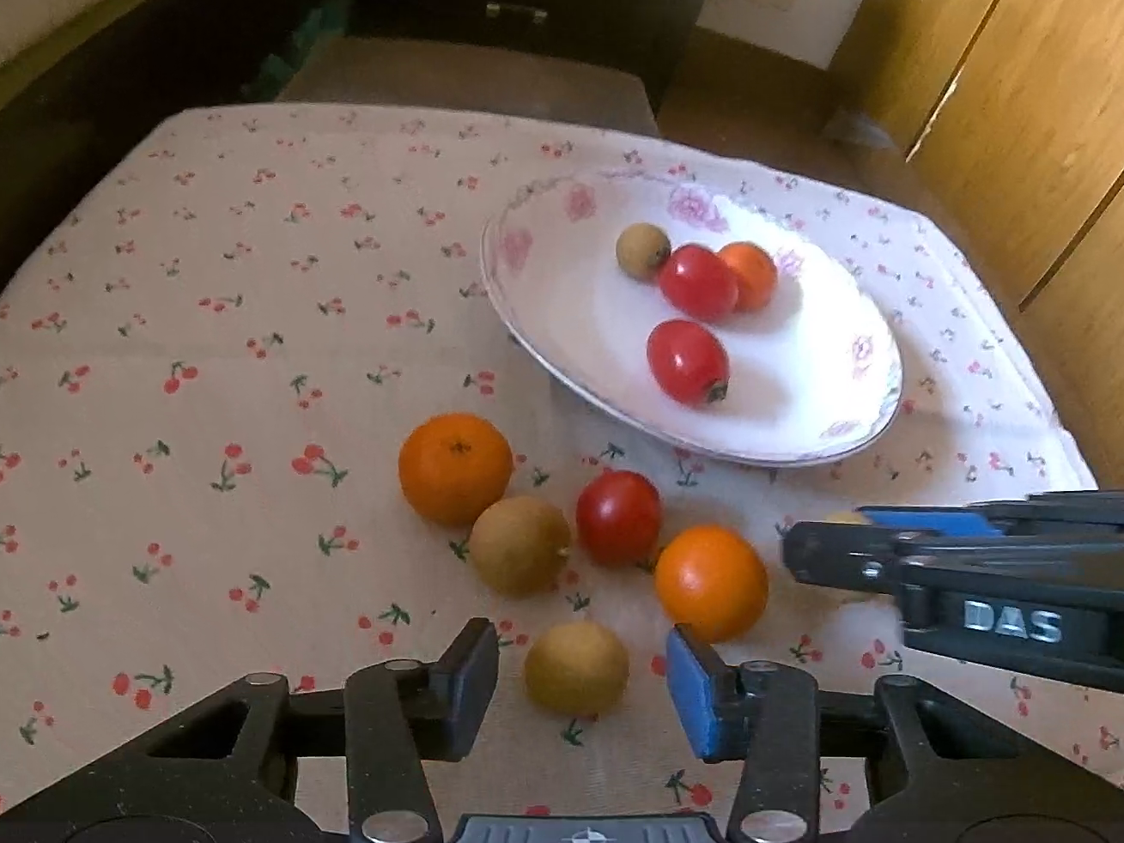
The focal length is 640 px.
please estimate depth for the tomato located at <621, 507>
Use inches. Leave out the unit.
7.6
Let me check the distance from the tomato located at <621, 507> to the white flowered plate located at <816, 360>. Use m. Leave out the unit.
0.145
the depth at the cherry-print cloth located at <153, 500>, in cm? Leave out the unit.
17.0
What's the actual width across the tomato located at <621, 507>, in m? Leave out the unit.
0.026
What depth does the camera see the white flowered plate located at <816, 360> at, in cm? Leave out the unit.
28.0
